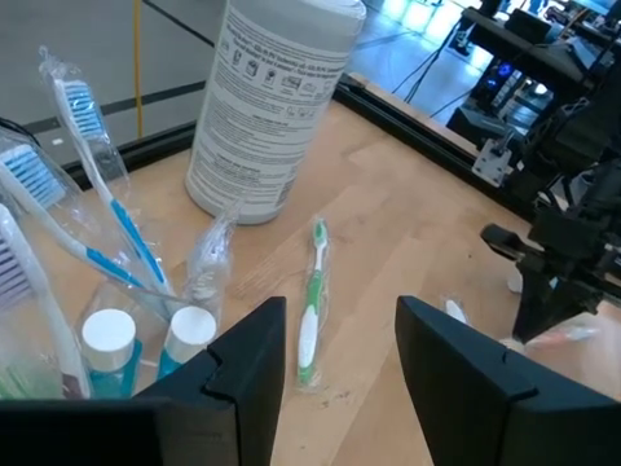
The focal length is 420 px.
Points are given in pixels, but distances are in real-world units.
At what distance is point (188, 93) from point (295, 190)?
6.819 feet

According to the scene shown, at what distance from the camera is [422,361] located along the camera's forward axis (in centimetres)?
8.9

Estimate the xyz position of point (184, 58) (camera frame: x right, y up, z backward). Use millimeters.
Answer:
(-788, 1087, -2599)

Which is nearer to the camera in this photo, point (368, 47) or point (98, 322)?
point (98, 322)

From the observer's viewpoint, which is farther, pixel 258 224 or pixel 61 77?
pixel 258 224

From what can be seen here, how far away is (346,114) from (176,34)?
2585 mm

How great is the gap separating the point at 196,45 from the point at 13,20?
40.57 inches

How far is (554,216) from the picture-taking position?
383mm

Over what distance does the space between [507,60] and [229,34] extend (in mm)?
1043

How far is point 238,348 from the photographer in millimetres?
74

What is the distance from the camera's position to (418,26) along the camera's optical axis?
462.6 centimetres

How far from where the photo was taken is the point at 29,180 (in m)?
0.15

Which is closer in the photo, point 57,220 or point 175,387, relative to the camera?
point 175,387

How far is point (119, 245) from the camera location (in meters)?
0.24

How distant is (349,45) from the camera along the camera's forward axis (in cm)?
32.4

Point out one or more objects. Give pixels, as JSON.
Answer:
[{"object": "clear cup", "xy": [130, 339]}]

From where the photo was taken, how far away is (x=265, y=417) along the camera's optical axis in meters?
0.08

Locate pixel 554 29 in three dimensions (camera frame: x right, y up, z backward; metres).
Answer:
(0.635, 0.531, -1.100)
